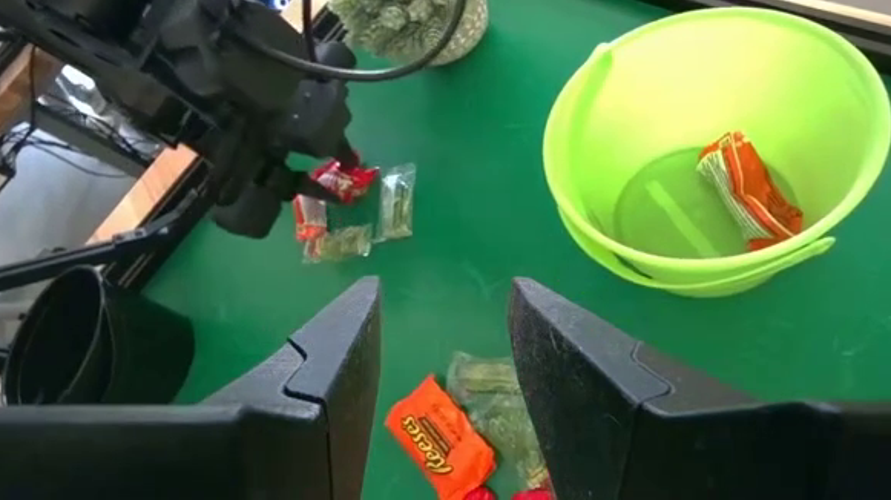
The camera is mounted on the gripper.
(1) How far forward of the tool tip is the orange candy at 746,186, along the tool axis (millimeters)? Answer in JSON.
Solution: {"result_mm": 199}
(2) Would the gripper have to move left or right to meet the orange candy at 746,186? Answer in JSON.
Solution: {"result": "right"}
